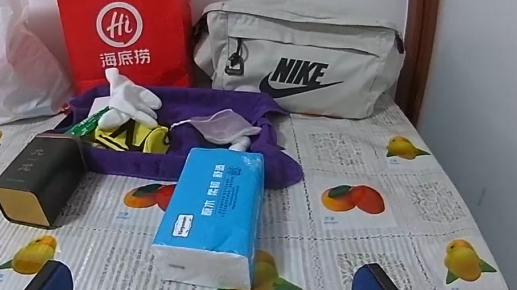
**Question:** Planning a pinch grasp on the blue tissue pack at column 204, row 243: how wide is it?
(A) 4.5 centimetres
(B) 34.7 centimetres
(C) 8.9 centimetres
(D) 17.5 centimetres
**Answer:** C

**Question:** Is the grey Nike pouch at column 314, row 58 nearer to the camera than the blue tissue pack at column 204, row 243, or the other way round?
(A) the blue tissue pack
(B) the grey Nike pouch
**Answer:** A

